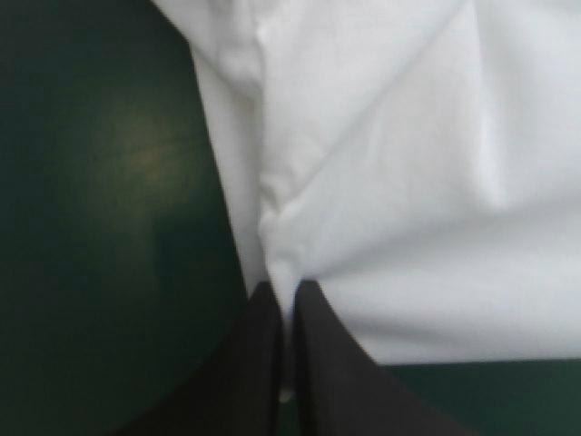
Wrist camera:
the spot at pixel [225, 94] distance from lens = 12 cm.
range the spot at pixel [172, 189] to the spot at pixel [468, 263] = 8 cm.
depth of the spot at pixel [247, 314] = 10 cm.
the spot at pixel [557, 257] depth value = 12 cm.
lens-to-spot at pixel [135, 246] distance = 13 cm.
